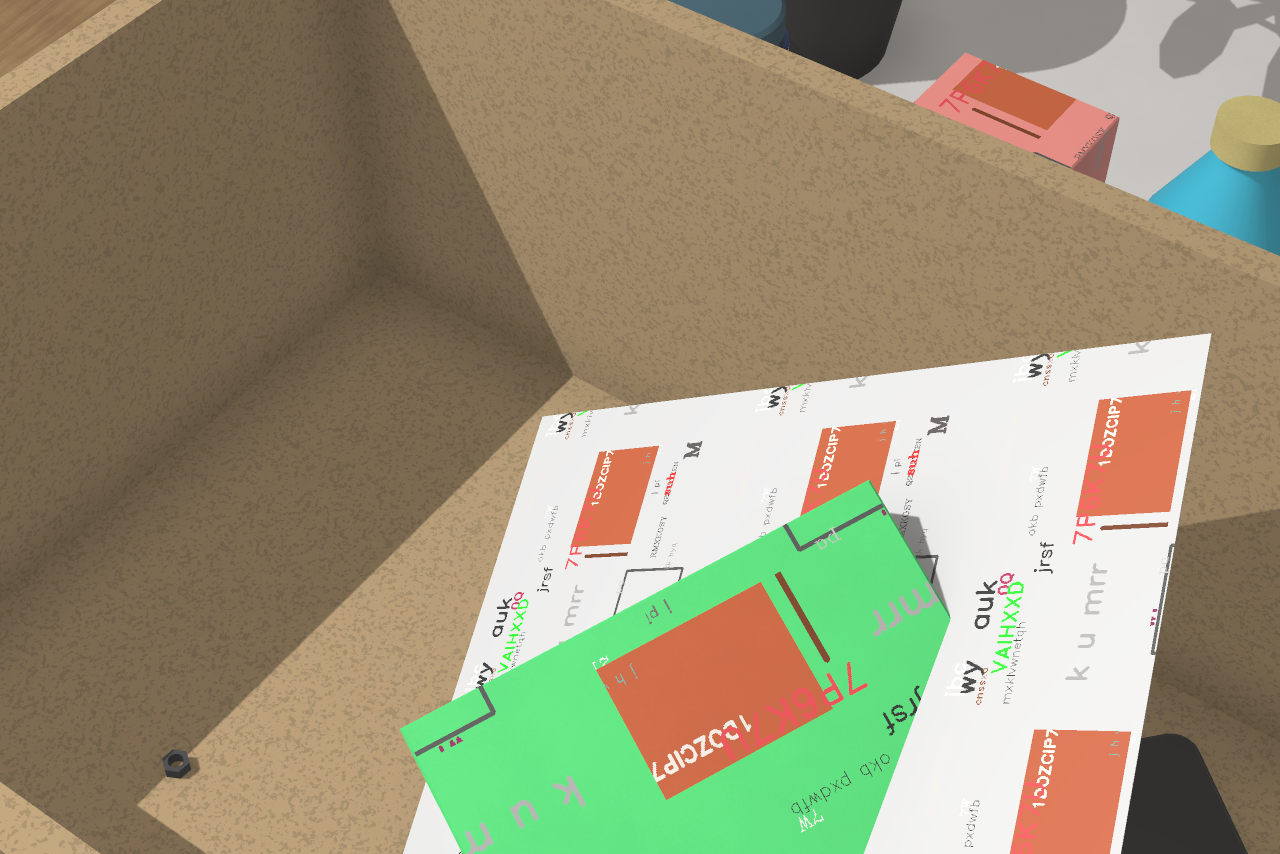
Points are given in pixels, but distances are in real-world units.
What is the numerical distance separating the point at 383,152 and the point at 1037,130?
0.291 metres

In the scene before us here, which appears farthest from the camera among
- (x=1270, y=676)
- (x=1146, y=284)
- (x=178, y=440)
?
(x=178, y=440)

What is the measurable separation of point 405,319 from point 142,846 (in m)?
0.296

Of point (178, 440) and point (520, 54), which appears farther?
point (178, 440)

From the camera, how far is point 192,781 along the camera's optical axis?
0.775 m

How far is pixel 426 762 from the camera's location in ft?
2.018

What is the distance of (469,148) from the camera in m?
0.864

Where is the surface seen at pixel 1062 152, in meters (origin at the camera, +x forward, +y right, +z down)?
(0.836, 0.177, -0.115)

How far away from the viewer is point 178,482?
879mm

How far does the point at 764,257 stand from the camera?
0.794 m

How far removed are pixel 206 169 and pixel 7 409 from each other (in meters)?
0.127

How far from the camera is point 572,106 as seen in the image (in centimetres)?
80.6

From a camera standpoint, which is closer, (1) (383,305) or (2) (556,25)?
(2) (556,25)

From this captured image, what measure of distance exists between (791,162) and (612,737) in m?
0.246

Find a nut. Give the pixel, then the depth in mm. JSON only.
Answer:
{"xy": [174, 758], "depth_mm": 780}

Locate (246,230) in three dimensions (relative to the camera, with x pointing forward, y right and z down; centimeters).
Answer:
(86.3, -17.0, -8.5)

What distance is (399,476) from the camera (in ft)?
2.894

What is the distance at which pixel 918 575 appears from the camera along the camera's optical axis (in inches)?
24.91
